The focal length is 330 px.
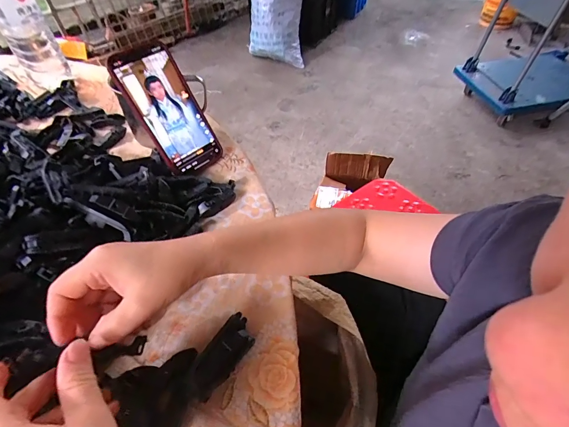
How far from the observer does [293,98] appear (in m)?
1.81

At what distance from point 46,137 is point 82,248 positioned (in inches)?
10.15

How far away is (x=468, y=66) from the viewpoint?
2077 millimetres

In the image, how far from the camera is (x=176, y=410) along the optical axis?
27.1 cm

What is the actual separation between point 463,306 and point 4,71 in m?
0.81

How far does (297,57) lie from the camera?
1.87 m

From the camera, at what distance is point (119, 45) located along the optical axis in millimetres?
1842

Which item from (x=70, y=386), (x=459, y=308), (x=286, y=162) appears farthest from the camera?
(x=286, y=162)

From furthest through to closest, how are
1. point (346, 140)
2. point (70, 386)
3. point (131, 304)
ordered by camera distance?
point (346, 140) > point (131, 304) > point (70, 386)

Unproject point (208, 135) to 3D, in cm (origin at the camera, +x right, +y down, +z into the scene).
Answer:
(-10.5, -10.8, 46.2)

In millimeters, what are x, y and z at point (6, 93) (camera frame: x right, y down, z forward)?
(-448, -193, 552)

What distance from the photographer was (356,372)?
0.47 meters

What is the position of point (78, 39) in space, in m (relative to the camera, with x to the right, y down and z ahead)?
(-1.102, -0.928, 1.822)

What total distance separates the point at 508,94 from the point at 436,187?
2.799ft

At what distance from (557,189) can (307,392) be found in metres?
1.68

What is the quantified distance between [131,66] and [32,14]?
0.843ft

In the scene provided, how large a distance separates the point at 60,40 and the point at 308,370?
200.8 cm

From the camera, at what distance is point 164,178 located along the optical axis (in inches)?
15.99

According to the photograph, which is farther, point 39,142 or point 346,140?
point 346,140

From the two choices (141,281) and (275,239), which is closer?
(141,281)

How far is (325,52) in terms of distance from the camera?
1977mm

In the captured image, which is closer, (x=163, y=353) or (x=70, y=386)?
(x=70, y=386)

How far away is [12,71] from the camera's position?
613 millimetres
